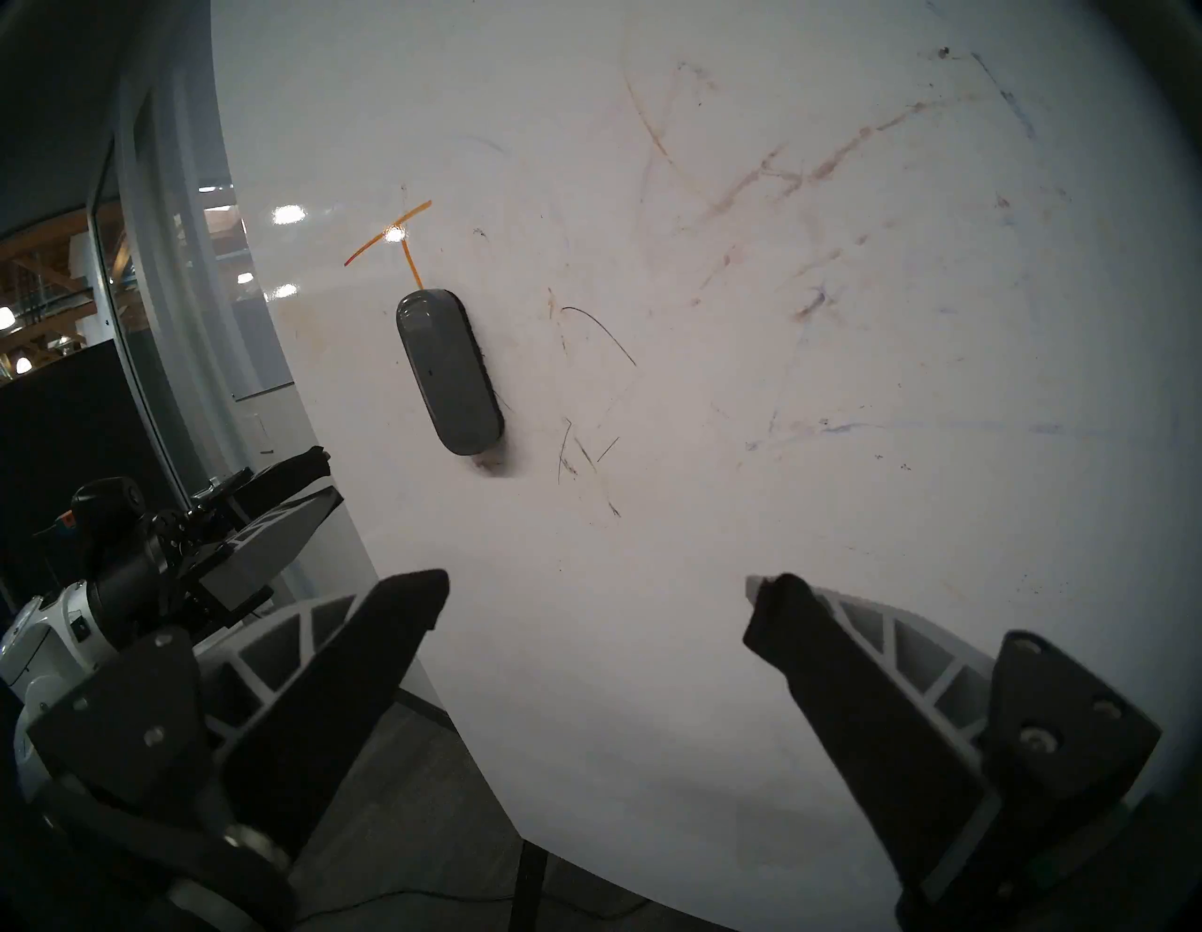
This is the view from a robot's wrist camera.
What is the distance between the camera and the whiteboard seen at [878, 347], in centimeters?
20.5
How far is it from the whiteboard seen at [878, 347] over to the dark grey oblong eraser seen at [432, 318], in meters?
0.273
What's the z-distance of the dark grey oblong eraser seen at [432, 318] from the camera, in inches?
12.3
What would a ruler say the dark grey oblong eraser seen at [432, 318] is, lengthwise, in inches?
4.8
